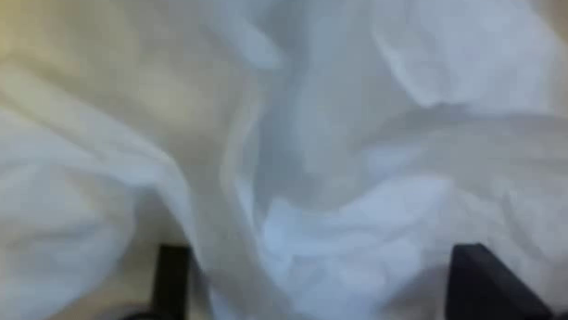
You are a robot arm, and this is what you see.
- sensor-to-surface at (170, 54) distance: 13 cm
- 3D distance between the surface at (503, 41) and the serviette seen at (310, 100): 4 cm
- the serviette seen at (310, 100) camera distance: 14 cm
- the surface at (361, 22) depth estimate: 14 cm
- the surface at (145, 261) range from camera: 16 cm
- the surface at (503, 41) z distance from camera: 15 cm
